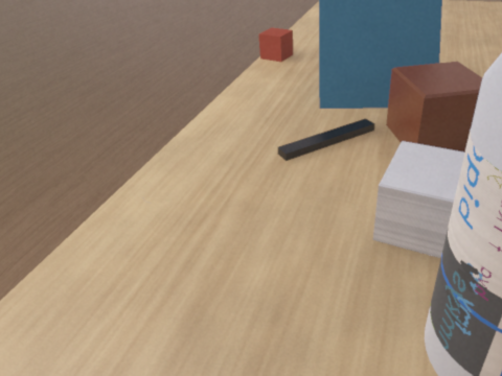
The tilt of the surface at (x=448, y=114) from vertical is 0°.
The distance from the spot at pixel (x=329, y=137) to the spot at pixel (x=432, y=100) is 7.0cm.
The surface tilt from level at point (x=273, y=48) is 90°.
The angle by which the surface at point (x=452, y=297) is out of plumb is 0°.
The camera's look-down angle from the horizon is 35°.
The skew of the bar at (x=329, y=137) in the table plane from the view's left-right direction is 27°.
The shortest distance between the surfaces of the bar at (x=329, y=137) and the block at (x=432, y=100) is 1.0cm.
